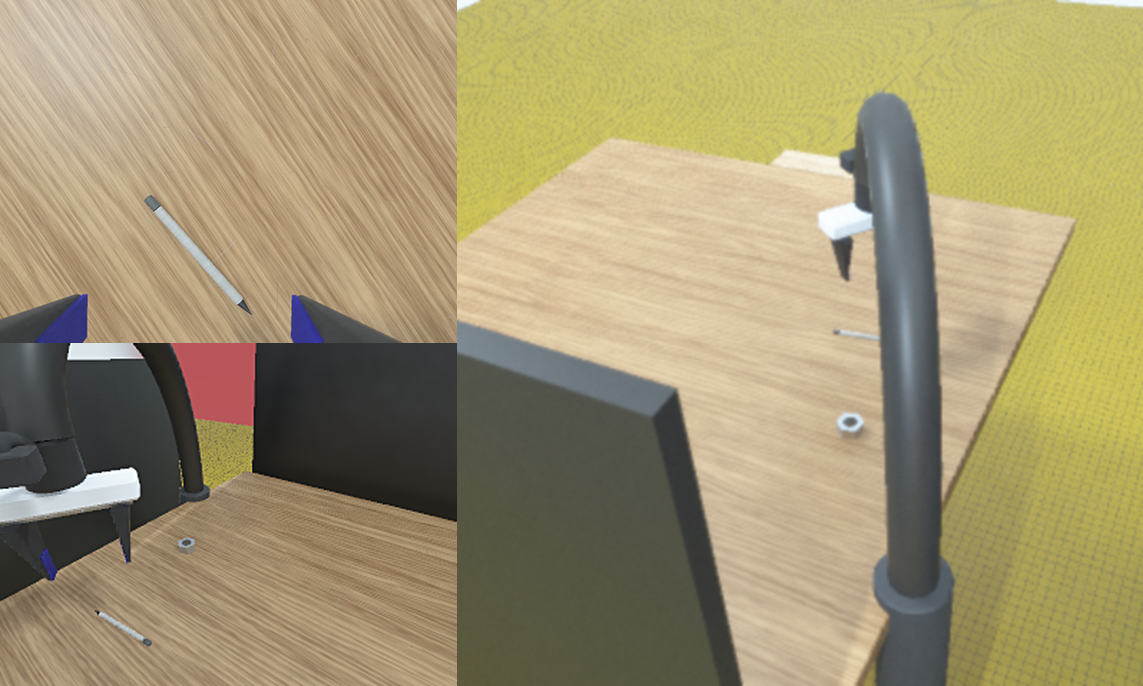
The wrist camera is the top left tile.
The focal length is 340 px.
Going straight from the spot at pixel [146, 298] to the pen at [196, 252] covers 5 centimeters.
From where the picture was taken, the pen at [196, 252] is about 25 centimeters away.
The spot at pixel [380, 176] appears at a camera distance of 26 centimeters.
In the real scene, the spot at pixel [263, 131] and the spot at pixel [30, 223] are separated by 19 centimeters, point to point.
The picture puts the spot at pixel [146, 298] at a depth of 26 centimeters.
